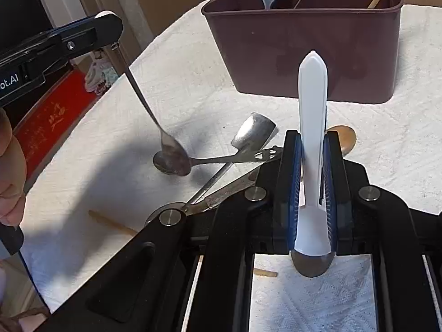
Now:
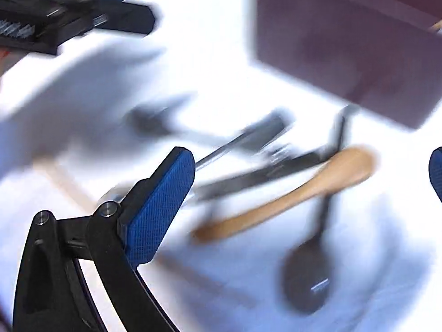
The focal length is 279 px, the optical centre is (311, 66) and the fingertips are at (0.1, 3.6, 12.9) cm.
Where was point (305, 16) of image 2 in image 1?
[255, 39]
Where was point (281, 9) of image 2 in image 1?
[238, 41]
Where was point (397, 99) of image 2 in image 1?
[364, 82]
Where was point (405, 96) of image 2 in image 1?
[370, 77]
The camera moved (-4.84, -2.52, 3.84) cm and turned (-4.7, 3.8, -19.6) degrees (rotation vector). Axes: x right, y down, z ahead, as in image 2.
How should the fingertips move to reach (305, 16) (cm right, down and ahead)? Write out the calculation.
In image 1: (255, 39)
Lens distortion: small
Without the rotation = (255, 39) rotated by (4.7, -3.8, 19.6) degrees = (252, -5)
Parallax in x = 252 - 305 = -53 px
Pixels from centre = 252 - 311 = -59 px
Depth = (focal length × move right - pixels from centre × move ahead) / parallax = (279 × (-4.84) - (-59) × 3.84) / (-53) = (-1350.36 - (-226.56)) / (-53) = -1123.8 / (-53) = 21.2 cm
Right of the camera = (x - centre x) × depth / focal length = (305 - 311) × 21.2 / 279 = -0.5 cm
Down from the camera = (y - centre y) × depth / focal length = (16 - 66) × 21.2 / 279 = -3.8 cm
From the fingertips = (right, down, depth) - fingertips = (-0.5, -3.8, 21.2) - (0.1, 3.6, 12.9) = (-0.6, -7.4, 8.3) cm
Between the fingers? no
